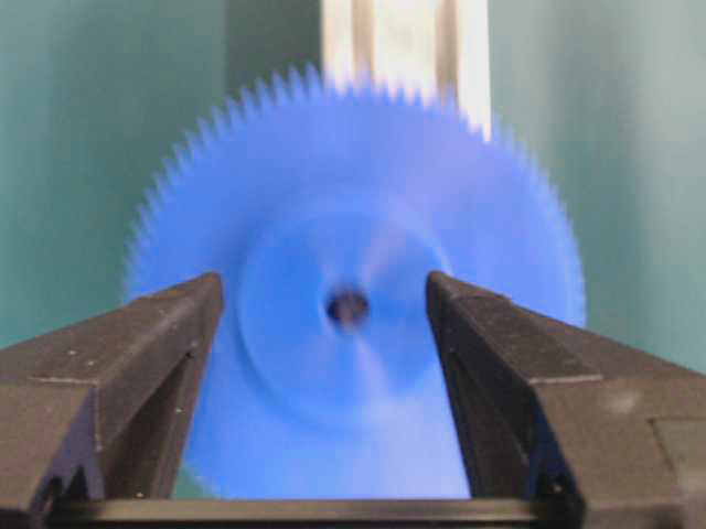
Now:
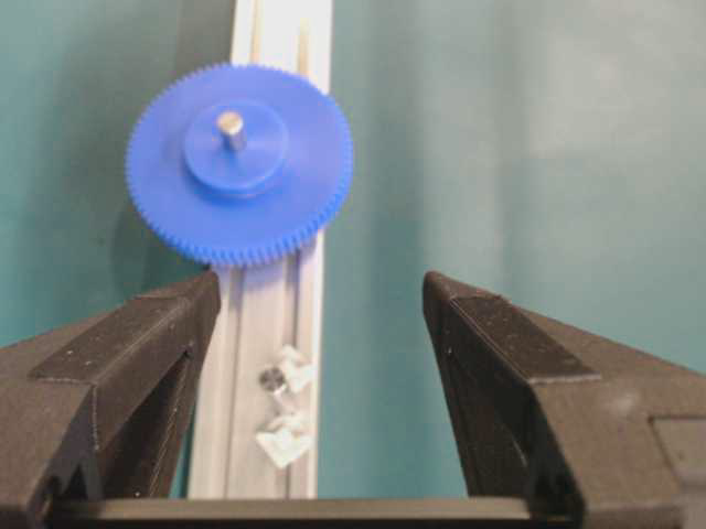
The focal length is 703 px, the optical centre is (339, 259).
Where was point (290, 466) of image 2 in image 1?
out of view
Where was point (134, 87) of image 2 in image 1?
[145, 73]
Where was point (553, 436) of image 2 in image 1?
on the gripper
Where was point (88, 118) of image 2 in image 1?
[82, 138]
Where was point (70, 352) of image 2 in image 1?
on the gripper
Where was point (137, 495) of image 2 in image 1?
on the gripper
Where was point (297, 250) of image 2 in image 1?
hidden
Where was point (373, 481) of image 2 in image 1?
out of view
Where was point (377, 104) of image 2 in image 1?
[573, 76]
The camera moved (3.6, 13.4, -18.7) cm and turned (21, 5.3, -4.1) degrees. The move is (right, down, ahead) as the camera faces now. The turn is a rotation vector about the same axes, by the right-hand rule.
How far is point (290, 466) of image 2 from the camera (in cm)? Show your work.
In image 1: out of view, so can't triangulate
Depth by eye ≈ 33.4 cm
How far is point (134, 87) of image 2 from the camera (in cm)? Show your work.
In image 1: (145, 73)
Lens distortion: small
With the camera's turn undone = (145, 73) rotated by (-21, -5.3, 4.1) degrees = (85, 318)
Disparity in y = 318 - 87 = 231 px
Pixels from centre = 318 - 259 = 59 px
Depth = (focal length × move down - pixels from centre × move ahead) / disparity = (703 × 13.4 - 59 × (-18.7)) / 231 = (9420.2 - (-1103.3)) / 231 = 10523.5 / 231 = 45.6 cm
